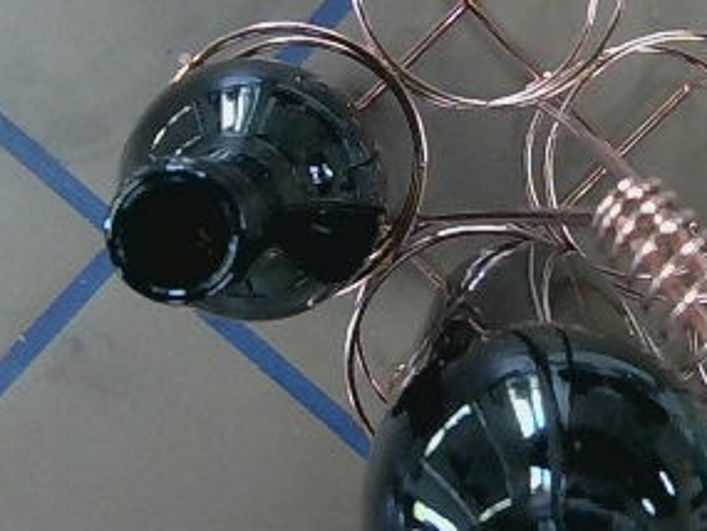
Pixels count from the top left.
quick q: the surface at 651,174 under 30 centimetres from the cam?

No

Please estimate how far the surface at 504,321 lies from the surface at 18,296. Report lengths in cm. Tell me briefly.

Around 20 centimetres, point to point.

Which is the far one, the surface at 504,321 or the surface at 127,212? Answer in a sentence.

The more distant is the surface at 504,321.

